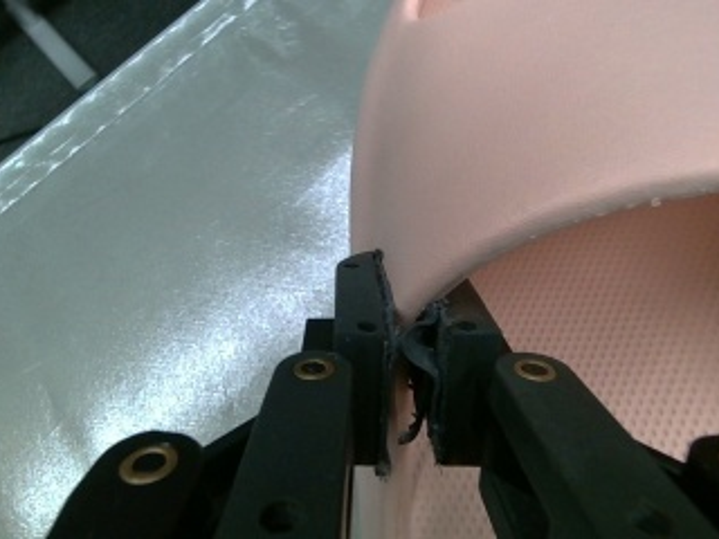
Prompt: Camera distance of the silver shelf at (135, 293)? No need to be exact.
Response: About 21 centimetres

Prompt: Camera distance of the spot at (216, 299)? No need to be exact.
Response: About 20 centimetres

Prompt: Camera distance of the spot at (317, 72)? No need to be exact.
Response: About 24 centimetres

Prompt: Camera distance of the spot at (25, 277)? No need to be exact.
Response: About 22 centimetres

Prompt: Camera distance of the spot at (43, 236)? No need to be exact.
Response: About 23 centimetres

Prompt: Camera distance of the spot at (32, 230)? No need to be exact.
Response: About 23 centimetres

